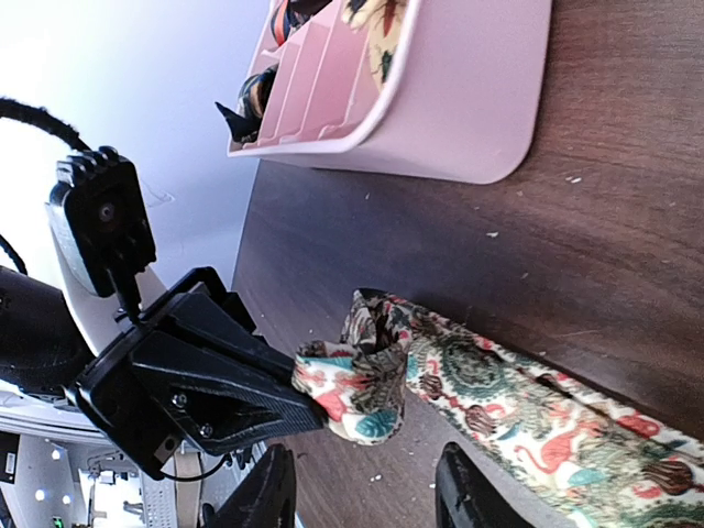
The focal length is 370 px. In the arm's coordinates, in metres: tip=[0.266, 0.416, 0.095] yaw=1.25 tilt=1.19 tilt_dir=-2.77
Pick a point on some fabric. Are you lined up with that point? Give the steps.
Fabric: pixel (597, 459)
Where the gripper would land, going straight down: (511, 435)
Offset right in the picture ≈ 0.035 m
Offset up in the picture ≈ -0.010 m
Picture right, in the arm's axes = (cos(yaw), sin(yaw)) = (cos(1.25), sin(1.25)) = (0.315, 0.949)
Picture up, in the arm's axes = (-sin(yaw), cos(yaw)) = (-0.949, 0.315)
Move = offset right * picture right + offset up * picture up = 0.035 * (0.315, 0.949) + (-0.010) * (-0.949, 0.315) = (0.021, 0.030) m
Goal = tip + move = (0.266, 0.416) + (0.021, 0.030) = (0.287, 0.446) m
Distance to move = sqrt(0.021^2 + 0.030^2) = 0.037 m
Lined up (within 0.02 m)? 0.037 >= 0.02, so no
